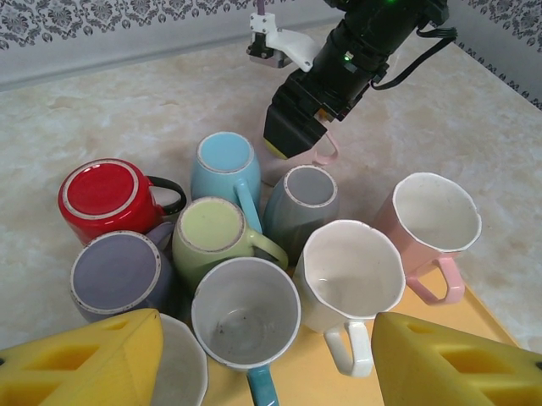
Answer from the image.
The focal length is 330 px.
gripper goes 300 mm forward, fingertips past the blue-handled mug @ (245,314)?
Yes.
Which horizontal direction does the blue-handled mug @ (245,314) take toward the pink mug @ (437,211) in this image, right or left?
Right.
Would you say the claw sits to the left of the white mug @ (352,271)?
Yes.
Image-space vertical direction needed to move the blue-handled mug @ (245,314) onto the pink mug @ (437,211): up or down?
Up.
